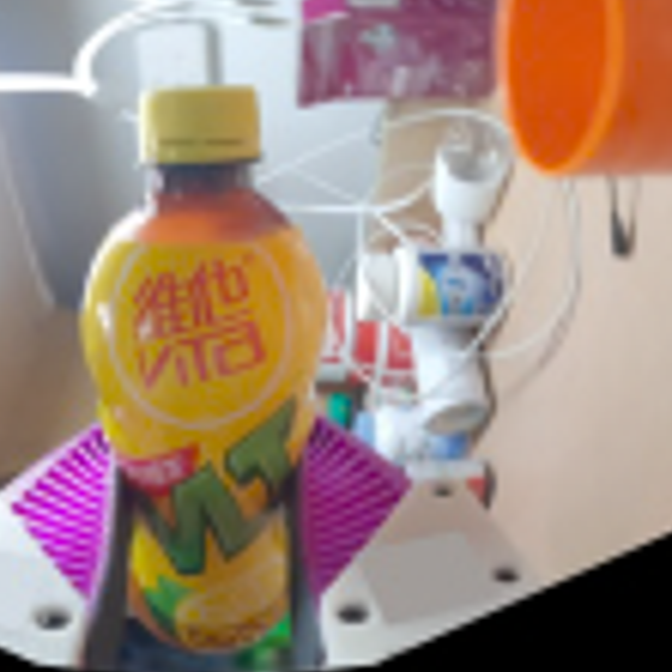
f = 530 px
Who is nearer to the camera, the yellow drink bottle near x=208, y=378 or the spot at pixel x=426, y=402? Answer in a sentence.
Measured from the camera, the closer of the yellow drink bottle near x=208, y=378 and the spot at pixel x=426, y=402 is the yellow drink bottle near x=208, y=378.
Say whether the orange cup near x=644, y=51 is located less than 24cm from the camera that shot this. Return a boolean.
True
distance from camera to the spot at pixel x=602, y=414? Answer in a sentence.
The depth of the spot at pixel x=602, y=414 is 25.0cm.
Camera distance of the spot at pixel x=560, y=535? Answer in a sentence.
Seen from the camera, the spot at pixel x=560, y=535 lies at a depth of 27.2cm.
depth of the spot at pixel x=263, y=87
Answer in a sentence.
From the viewpoint of this photo, the spot at pixel x=263, y=87 is 52.6cm away.
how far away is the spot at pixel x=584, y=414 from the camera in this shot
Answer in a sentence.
Relative to the camera, the spot at pixel x=584, y=414 sits at a depth of 26.9cm.
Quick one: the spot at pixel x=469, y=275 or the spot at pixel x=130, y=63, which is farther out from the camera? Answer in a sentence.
Of the two, the spot at pixel x=130, y=63 and the spot at pixel x=469, y=275, the farther is the spot at pixel x=130, y=63.
